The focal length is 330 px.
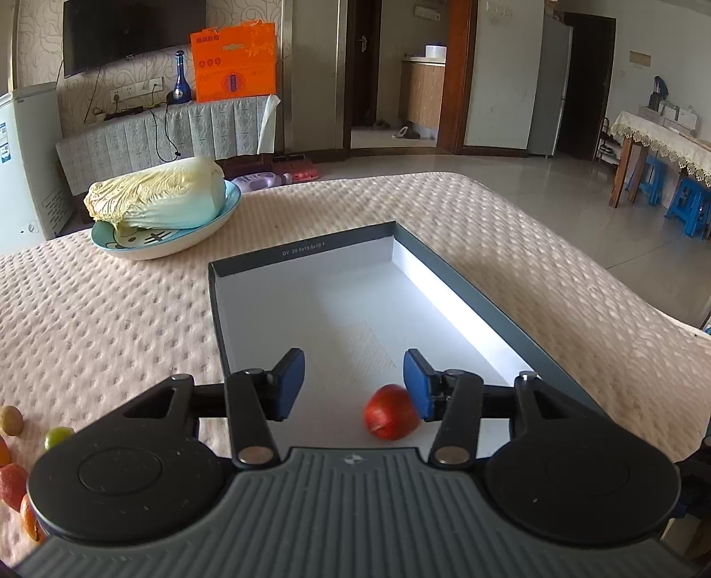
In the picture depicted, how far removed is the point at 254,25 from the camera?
1.128 m

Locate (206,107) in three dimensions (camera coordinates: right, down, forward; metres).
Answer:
(-0.703, -0.816, 1.314)

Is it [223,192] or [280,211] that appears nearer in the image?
[223,192]

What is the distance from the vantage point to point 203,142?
1.417 meters

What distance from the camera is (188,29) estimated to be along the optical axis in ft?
4.151

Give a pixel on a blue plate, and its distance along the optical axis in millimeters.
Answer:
(213, 226), 333 millimeters

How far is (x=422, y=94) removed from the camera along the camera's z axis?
281.6 centimetres

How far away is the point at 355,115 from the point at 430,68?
3.049 feet

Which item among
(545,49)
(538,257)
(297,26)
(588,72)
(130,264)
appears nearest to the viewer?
(130,264)

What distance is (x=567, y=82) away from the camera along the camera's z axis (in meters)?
2.378

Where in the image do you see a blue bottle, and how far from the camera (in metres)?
(179, 80), 1.383 metres

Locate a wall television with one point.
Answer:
(129, 31)

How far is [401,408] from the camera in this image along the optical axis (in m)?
0.162

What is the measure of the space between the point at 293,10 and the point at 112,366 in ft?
6.830

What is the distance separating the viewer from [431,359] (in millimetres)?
225

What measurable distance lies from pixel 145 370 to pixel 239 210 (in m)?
0.257

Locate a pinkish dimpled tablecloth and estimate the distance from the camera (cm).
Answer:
(111, 311), 25.1 cm

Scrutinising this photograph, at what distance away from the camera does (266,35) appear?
1182mm

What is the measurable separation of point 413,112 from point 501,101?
3.280ft

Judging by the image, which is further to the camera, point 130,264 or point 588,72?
point 588,72

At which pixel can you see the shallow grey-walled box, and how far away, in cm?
(449, 271), 24.7 cm

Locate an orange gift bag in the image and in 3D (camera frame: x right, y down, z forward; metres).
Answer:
(233, 62), at (-0.566, -1.016, 1.238)

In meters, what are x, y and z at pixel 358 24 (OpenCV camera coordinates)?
(0.040, -2.542, 2.599)
